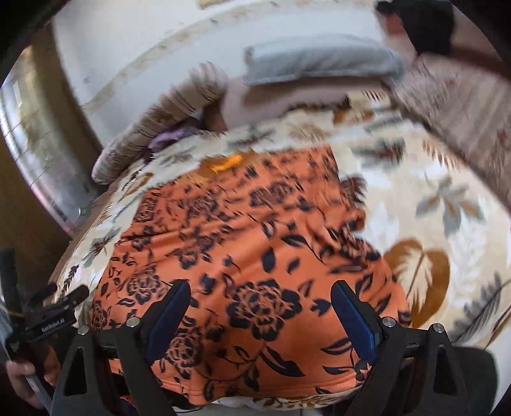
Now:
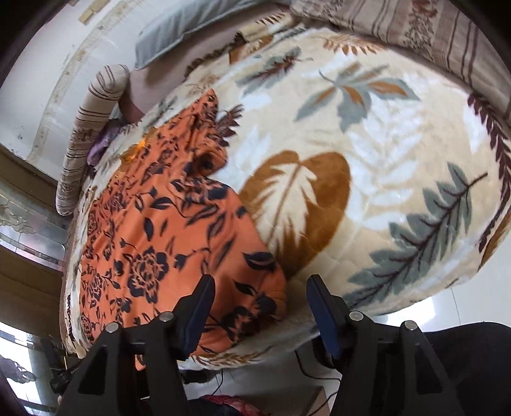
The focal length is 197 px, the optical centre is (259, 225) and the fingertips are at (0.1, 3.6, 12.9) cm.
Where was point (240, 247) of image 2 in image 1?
[396, 305]
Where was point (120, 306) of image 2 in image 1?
[192, 328]
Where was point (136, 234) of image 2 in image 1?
[248, 259]
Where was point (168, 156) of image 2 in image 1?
[289, 191]
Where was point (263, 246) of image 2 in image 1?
[408, 307]
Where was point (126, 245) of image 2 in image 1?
[231, 266]
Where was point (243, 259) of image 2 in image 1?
[396, 314]
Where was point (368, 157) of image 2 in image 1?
[458, 260]
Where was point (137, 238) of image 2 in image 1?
[247, 263]
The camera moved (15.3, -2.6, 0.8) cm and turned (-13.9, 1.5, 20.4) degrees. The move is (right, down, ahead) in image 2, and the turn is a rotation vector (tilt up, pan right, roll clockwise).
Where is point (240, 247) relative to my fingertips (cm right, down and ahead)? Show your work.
Match in image 1: (396, 305)
Lens distortion: too large to triangulate
Depth ≈ 14.8 cm
Right of the camera = (x − centre x) × depth / focal length = (240 − 259) × 14.8 / 197 = -1.4 cm
Down from the camera = (y − centre y) × depth / focal length = (247 − 225) × 14.8 / 197 = 1.7 cm
From the fingertips = (right, down, depth) − fingertips = (-1.4, 1.7, 14.8) − (0.1, 3.6, 12.9) = (-1.5, -1.9, 1.9) cm
Between the fingers? no
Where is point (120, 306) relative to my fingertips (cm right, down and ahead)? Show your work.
Match in image 1: (192, 328)
Lens distortion: too large to triangulate
Depth ≈ 21.2 cm
Right of the camera ≈ -19.9 cm
Down from the camera ≈ 11.5 cm
From the fingertips = (right, down, depth) − fingertips = (-19.9, 11.5, 21.2) − (0.1, 3.6, 12.9) = (-20.0, 7.9, 8.3) cm
Between the fingers? no
